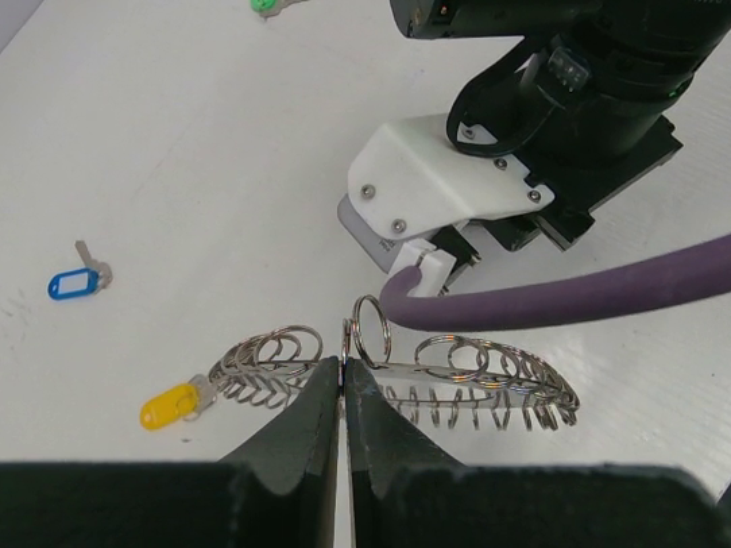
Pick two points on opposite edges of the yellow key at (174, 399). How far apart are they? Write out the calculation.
Physical size ≈ 2.4 cm
Opposite edges: (169, 388), (184, 418)
Apparent size = √((184 - 169)² + (418 - 388)²) = 34 px
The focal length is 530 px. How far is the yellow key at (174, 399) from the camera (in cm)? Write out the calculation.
Depth = focal length · physical size / apparent size = 530 · 2.4 / 34 = 37.4 cm
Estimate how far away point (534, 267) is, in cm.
33.4
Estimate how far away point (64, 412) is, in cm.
39.9
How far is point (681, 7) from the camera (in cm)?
16.1
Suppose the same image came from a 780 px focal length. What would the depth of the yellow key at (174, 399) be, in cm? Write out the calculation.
Depth = focal length · physical size / apparent size = 780 · 2.4 / 34 = 55.1 cm
